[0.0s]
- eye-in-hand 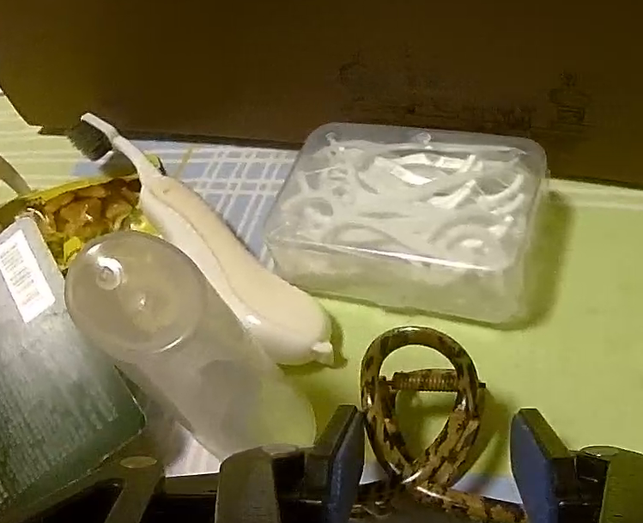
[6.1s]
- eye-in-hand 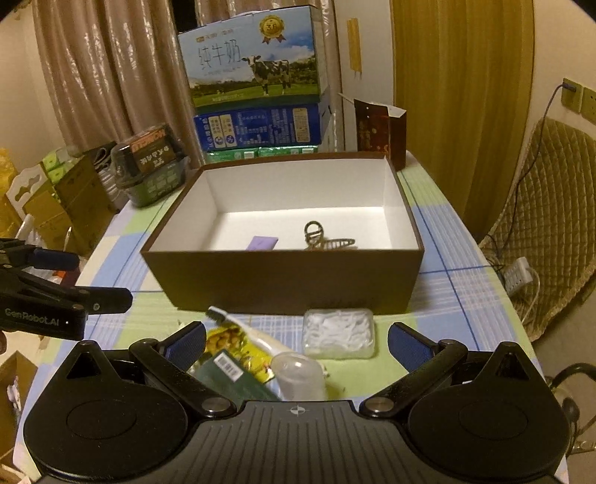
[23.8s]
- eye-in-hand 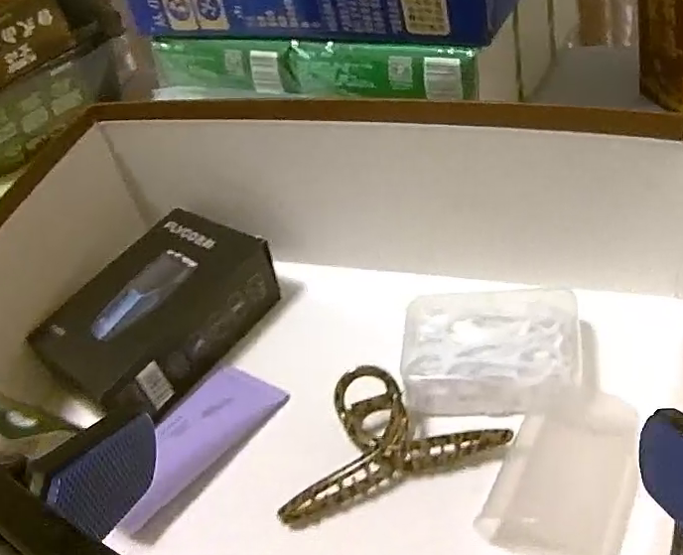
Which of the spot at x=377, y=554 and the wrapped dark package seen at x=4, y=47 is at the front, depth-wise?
the spot at x=377, y=554

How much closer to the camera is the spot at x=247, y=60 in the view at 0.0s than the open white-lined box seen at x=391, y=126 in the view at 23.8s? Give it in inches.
5.1 inches

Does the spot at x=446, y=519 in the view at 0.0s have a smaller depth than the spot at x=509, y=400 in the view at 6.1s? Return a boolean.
false

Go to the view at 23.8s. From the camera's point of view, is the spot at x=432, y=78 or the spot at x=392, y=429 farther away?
the spot at x=432, y=78

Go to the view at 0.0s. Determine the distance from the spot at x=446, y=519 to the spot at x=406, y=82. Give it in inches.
5.6 inches

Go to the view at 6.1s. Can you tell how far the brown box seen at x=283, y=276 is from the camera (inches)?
12.6 inches

